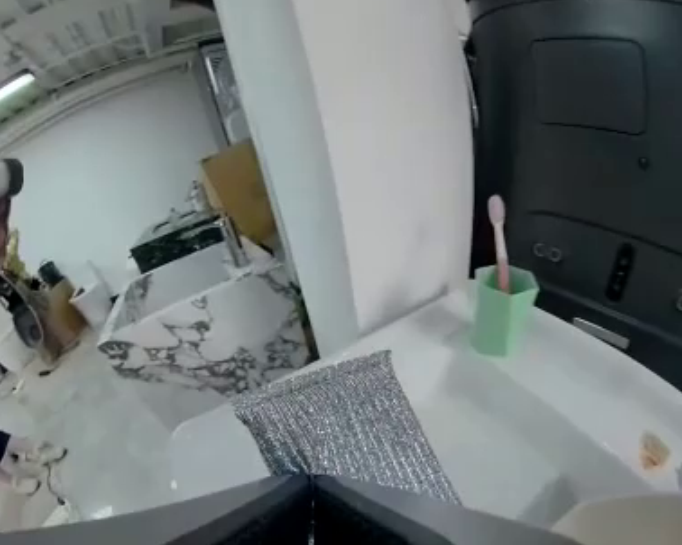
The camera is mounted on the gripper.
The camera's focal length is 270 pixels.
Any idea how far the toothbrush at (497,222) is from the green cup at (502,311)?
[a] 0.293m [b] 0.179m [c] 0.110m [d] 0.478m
c
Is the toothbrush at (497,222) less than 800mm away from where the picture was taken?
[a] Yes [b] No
a
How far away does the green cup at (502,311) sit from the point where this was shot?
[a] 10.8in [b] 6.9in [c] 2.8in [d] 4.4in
a
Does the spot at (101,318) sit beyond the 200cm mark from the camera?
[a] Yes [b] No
a
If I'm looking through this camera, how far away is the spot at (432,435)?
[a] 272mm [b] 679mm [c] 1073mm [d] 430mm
a
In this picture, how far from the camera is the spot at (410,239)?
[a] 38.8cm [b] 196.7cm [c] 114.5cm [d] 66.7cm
a
